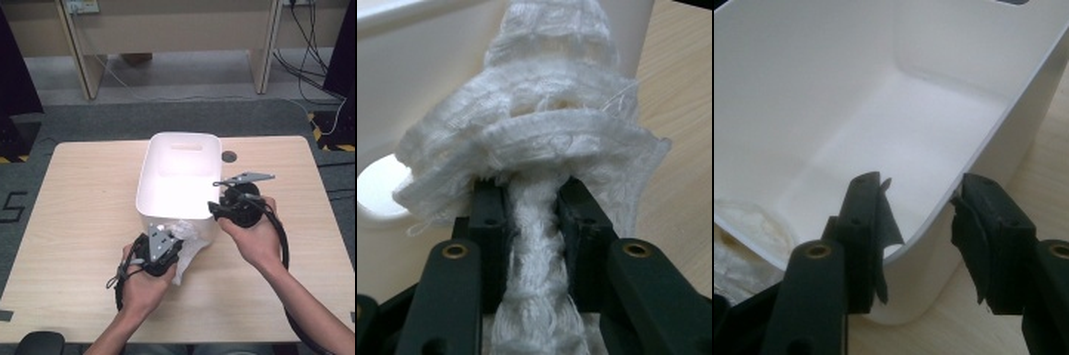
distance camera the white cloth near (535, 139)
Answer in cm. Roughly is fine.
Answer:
8 cm
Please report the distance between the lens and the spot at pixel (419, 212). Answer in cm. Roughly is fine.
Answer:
10 cm
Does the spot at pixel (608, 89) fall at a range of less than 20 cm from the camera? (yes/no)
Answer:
yes
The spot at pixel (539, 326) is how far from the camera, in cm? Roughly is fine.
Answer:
7 cm
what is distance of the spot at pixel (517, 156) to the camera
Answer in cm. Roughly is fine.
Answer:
8 cm
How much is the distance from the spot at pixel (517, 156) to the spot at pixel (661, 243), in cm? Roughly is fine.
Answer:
14 cm
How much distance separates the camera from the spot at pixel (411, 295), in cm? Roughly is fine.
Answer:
7 cm
